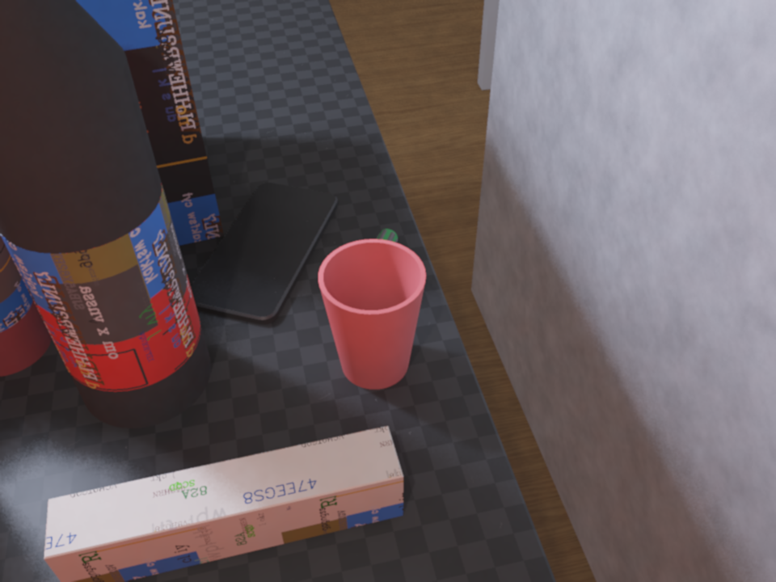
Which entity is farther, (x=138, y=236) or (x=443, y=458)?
(x=443, y=458)

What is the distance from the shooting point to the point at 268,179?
682mm

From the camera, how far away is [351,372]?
0.51 m

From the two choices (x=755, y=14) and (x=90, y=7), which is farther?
(x=755, y=14)

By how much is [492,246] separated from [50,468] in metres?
1.11

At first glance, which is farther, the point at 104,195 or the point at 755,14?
the point at 755,14

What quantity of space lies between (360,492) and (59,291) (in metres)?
0.20

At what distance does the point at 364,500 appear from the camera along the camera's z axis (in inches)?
16.68

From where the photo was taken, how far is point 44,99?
1.080ft

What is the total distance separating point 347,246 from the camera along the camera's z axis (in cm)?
48.7

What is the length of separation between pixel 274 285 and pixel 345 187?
14.1 centimetres

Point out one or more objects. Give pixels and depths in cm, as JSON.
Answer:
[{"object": "cup", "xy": [373, 287], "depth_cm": 51.3}]

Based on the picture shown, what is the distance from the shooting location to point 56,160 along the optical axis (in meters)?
0.35

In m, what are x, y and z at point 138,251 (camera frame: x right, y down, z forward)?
(-0.134, -0.021, 0.405)

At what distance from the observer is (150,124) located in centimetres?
53.7

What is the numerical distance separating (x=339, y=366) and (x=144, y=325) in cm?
14.5

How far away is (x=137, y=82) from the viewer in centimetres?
51.3

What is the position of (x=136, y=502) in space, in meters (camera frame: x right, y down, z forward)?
(-0.136, 0.114, 0.406)
